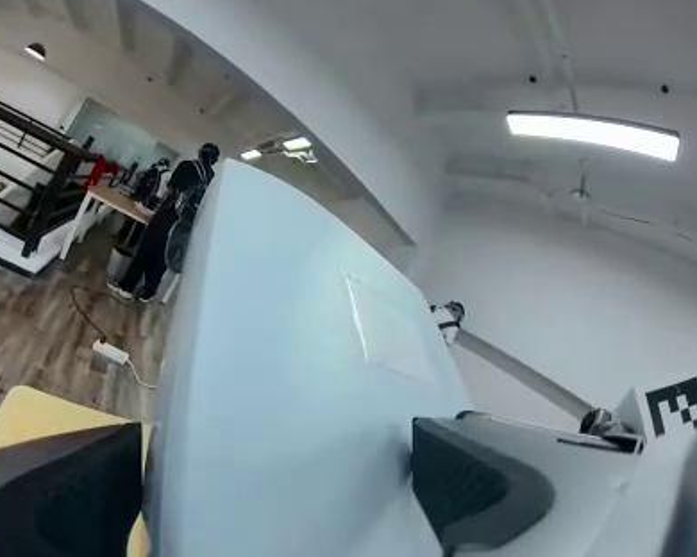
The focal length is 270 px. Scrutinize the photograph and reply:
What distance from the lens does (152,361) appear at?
4.775 feet

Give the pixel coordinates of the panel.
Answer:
(292,468)

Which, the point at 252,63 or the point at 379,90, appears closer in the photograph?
the point at 252,63

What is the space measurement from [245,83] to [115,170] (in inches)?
97.13

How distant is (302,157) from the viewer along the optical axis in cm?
460.1

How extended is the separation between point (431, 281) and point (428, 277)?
0.07 meters

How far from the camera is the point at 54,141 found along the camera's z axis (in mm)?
1040

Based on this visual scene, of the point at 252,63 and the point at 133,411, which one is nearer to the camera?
the point at 133,411

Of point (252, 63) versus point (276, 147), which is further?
point (276, 147)

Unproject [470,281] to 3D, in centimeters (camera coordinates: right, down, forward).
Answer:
(146.6, 2.2, 321.7)

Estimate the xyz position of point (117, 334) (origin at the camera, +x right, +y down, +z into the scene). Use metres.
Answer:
(-1.571, 0.382, 1.394)

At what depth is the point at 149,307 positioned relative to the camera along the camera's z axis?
2051mm

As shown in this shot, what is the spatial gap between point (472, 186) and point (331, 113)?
7.180 feet

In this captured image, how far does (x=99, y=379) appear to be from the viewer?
0.98 m

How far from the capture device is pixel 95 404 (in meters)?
0.84

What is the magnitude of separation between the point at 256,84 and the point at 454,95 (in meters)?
2.03

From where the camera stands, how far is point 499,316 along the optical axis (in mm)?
2886

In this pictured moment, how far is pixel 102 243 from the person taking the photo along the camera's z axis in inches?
100.66
